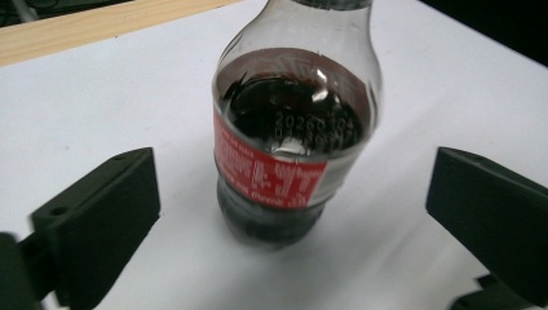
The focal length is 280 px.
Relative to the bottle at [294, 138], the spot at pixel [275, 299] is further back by 1.7 inches.
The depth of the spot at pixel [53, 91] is 8.6 inches.
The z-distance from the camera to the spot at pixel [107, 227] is 2.7 inches.
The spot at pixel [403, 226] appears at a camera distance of 7.5 inches.
